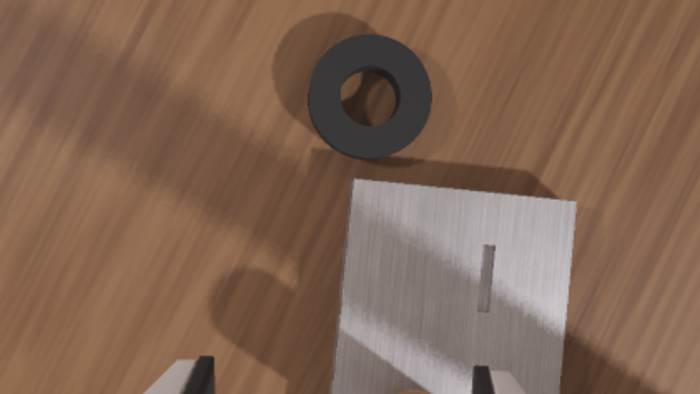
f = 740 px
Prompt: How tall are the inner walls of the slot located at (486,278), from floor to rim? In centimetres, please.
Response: 0.5 centimeters

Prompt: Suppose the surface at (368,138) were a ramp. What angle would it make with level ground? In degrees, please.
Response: 0°

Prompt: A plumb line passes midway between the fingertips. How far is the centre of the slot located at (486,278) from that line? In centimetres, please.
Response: 9.6 centimeters

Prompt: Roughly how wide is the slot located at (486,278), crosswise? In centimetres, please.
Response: 0.7 centimeters

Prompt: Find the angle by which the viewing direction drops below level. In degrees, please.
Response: 86°

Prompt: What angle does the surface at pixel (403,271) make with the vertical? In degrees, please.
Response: 90°

